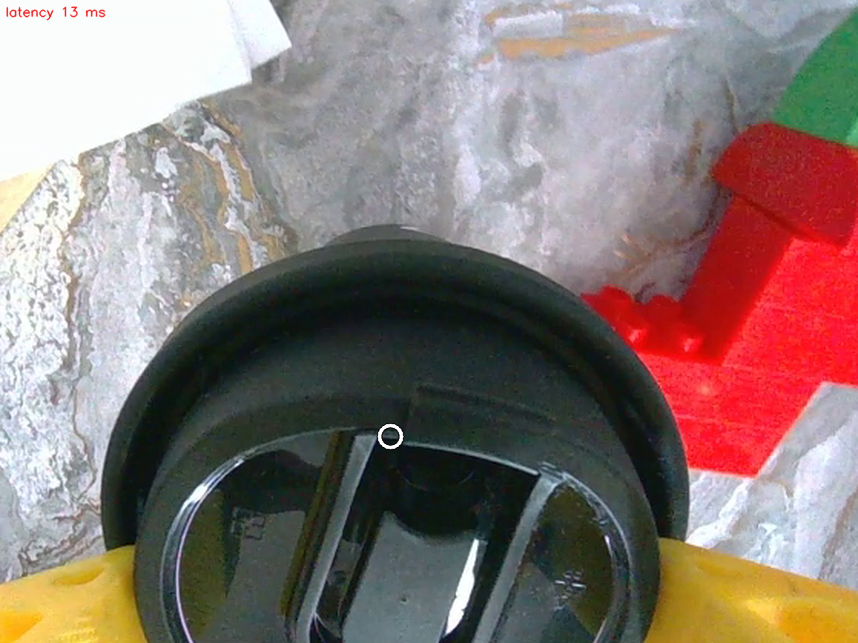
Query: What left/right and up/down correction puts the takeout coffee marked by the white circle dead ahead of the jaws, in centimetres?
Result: left: 0.1cm and up: 3.1cm
